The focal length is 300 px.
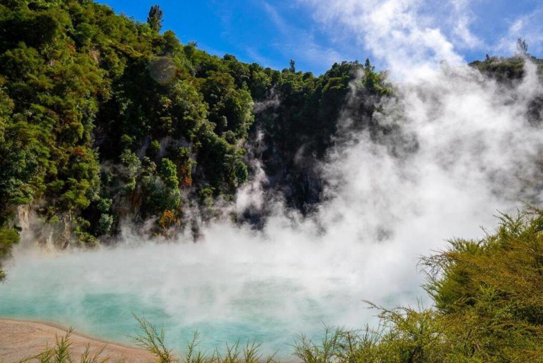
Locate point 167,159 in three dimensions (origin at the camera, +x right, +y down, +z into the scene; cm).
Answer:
(-907, -190, 2605)

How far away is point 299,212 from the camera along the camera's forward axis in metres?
36.8

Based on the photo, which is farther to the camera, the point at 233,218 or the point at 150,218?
the point at 233,218

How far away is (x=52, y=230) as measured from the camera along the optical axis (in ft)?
61.6

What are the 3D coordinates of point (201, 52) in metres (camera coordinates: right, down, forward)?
(-10.38, -19.20, 44.56)

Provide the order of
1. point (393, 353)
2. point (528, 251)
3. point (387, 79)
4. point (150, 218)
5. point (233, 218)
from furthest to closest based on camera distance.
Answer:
point (387, 79), point (233, 218), point (150, 218), point (528, 251), point (393, 353)

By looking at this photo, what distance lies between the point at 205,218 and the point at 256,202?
7655mm

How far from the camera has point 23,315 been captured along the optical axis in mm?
10191

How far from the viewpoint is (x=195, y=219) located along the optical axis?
95.8ft

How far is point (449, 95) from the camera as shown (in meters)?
35.8

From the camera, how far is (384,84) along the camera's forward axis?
39.6 metres

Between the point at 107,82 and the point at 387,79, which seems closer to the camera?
the point at 107,82

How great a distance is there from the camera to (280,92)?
4367 cm

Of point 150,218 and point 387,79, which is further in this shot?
point 387,79

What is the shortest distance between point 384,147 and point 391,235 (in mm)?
12057

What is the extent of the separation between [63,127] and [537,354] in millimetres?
24238

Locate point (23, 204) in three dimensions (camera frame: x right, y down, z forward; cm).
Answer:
(-1369, 126, 1650)

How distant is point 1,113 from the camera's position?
15.1 meters

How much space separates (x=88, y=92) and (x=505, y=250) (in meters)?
25.9

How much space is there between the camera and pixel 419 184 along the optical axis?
31451 millimetres

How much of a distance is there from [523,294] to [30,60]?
81.3 ft

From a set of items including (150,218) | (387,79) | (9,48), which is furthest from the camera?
(387,79)

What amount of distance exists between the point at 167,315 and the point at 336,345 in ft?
29.8
